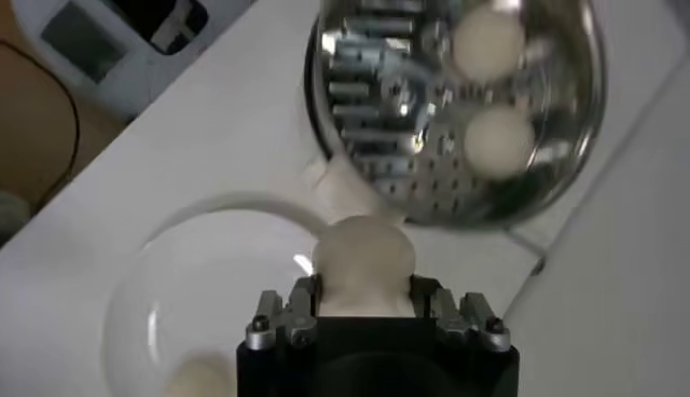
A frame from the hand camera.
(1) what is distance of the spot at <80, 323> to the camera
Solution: 42.8 cm
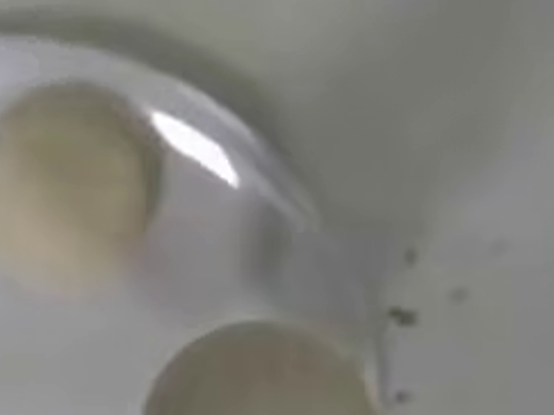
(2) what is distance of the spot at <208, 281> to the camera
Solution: 35.5 cm
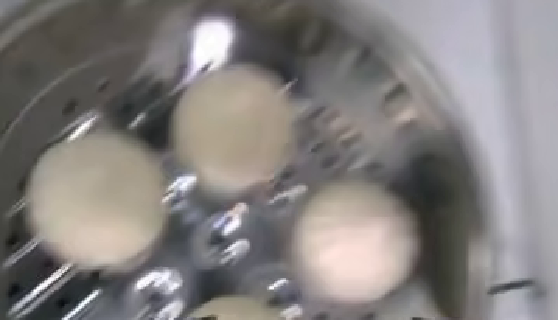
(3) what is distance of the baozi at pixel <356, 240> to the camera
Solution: 29.4 cm
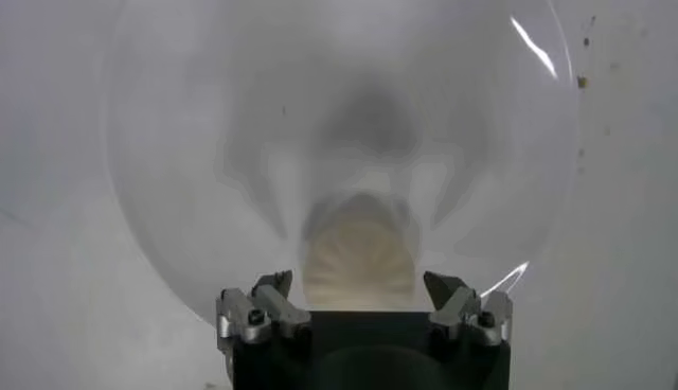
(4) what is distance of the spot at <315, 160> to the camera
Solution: 24.8 cm
